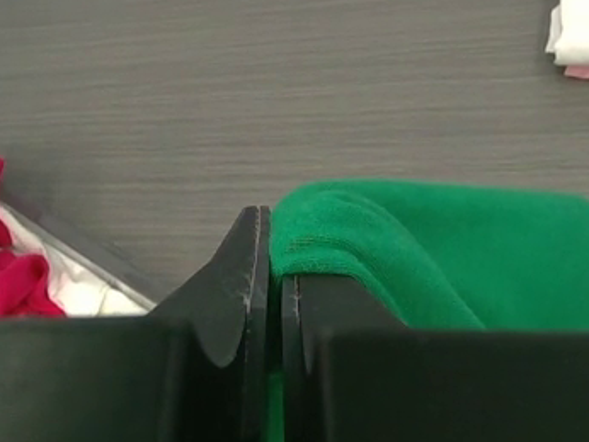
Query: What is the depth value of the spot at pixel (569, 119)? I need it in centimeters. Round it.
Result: 61 centimeters
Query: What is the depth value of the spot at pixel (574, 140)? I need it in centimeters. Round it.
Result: 60 centimeters
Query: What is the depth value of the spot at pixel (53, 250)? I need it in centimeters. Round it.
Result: 66 centimeters
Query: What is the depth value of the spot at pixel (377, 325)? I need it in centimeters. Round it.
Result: 9 centimeters
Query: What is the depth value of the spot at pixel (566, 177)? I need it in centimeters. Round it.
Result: 58 centimeters
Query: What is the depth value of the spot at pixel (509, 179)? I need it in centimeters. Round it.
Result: 59 centimeters
